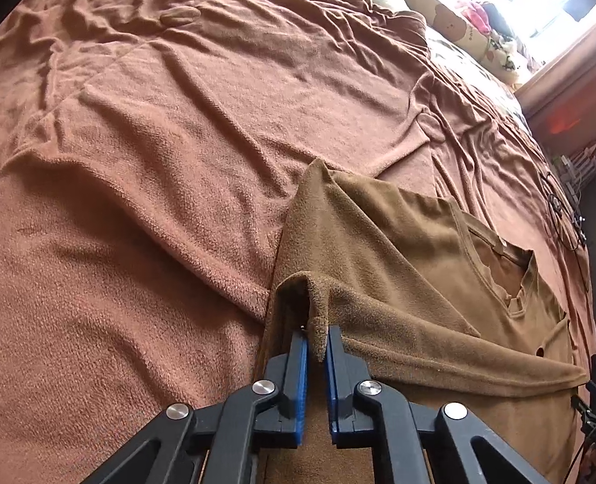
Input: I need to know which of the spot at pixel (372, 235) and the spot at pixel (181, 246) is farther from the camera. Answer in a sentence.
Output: From the camera's viewpoint, the farther of the spot at pixel (372, 235) and the spot at pixel (181, 246) is the spot at pixel (372, 235).
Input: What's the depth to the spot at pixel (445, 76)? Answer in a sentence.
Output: The spot at pixel (445, 76) lies at roughly 49.4 cm from the camera.
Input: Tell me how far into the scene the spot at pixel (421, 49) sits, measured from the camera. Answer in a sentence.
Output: The picture puts the spot at pixel (421, 49) at a depth of 44.8 cm.
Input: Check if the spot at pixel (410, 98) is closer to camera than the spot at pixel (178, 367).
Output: Nope
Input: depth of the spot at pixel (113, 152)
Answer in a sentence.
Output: The distance from the camera to the spot at pixel (113, 152) comes out to 16.2 cm.
